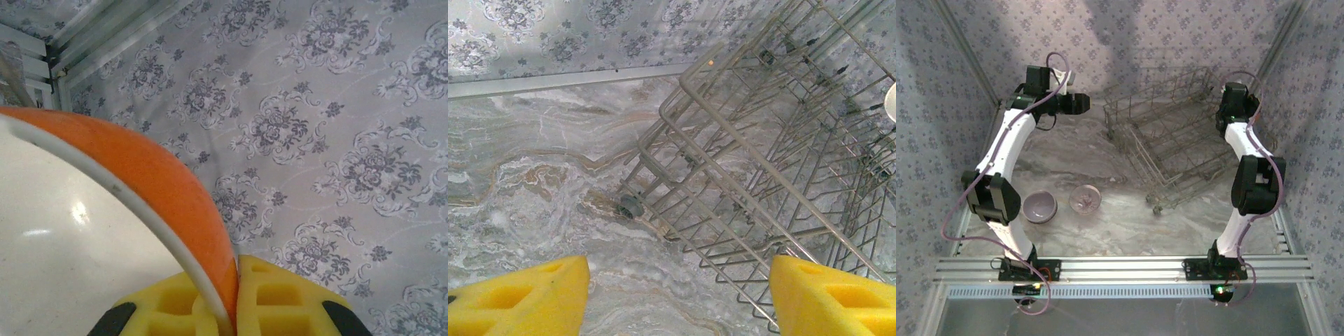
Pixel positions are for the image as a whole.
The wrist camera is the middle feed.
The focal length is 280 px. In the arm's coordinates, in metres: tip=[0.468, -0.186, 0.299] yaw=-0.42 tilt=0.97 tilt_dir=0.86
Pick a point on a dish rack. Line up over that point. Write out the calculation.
Dish rack: pixel (763, 161)
Going straight down, the gripper lands at: (590, 294)
Gap right in the picture ≈ 0.070 m
Gap up in the picture ≈ 0.071 m
Picture right, in the arm's axes = (cos(yaw), sin(yaw)) = (cos(-0.42), sin(-0.42)) = (0.913, -0.408)
Picture up, in the arm's axes = (-sin(yaw), cos(yaw)) = (0.408, 0.913)
Move = gap right · picture right + gap up · picture up = 0.070 · (0.913, -0.408) + 0.071 · (0.408, 0.913) = (0.093, 0.036) m
New position = tip + move = (0.468, -0.186) + (0.093, 0.036) = (0.561, -0.150) m
Length of the move = √(0.093² + 0.036²) = 0.100 m
Lined up before the move (within 0.02 m)? 0.100 ≥ 0.02, so no
